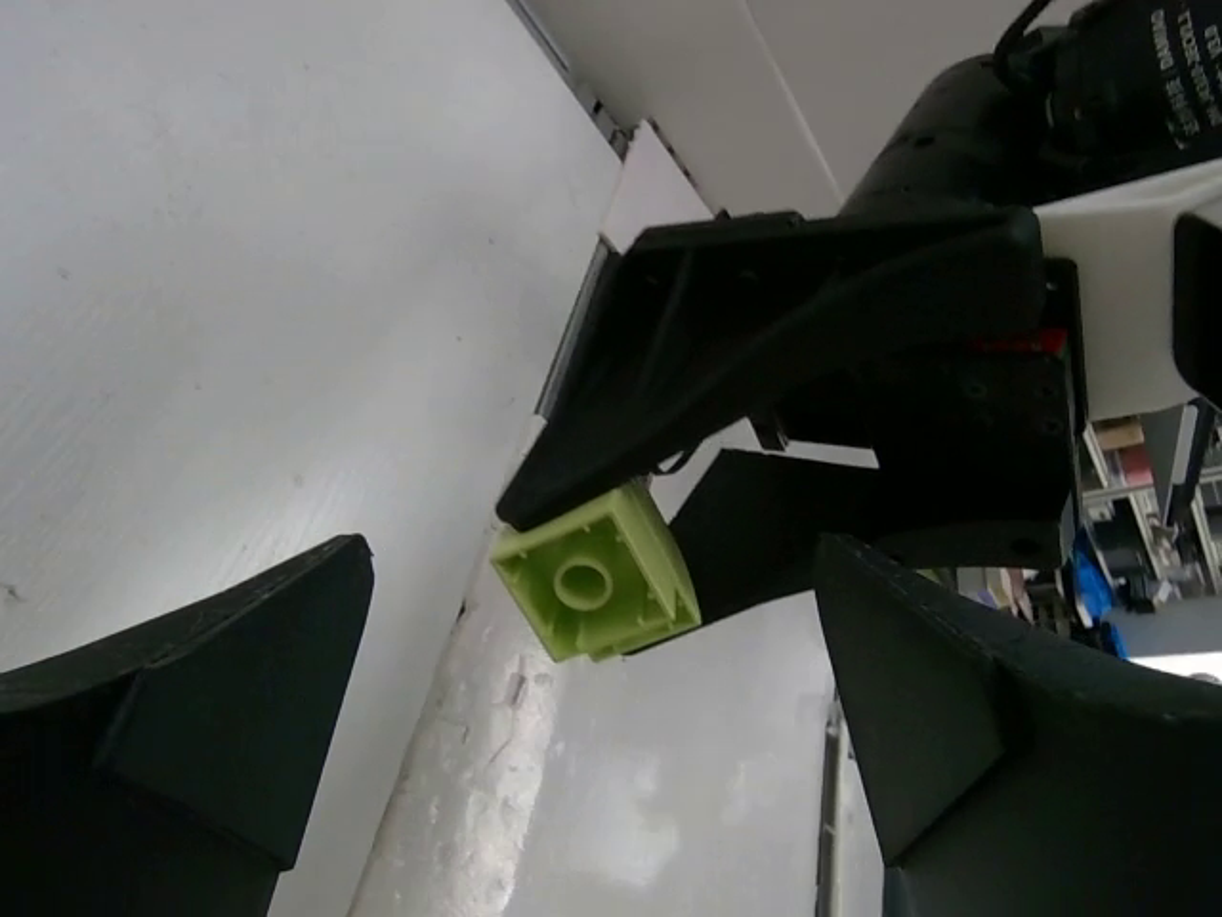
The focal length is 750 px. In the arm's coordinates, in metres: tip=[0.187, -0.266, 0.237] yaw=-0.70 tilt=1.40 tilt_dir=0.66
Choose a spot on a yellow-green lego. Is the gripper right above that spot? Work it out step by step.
Yellow-green lego: pixel (596, 577)
Where the gripper would land: (489, 576)
Error right in the picture ≈ 0.021 m
Error up in the picture ≈ 0.002 m
Picture right, in the arm's axes = (cos(yaw), sin(yaw)) = (cos(-0.70), sin(-0.70)) = (0.765, -0.644)
Picture up, in the arm's axes = (-sin(yaw), cos(yaw)) = (0.644, 0.765)
Move = error right × picture right + error up × picture up = 0.021 × (0.765, -0.644) + 0.002 × (0.644, 0.765) = (0.017, -0.012) m
Target = tip + move = (0.187, -0.266) + (0.017, -0.012) = (0.204, -0.278) m
Distance to move = √(0.017² + (-0.012)²) = 0.021 m
Lined up (within 0.02 m)? 0.021 ≥ 0.02, so no
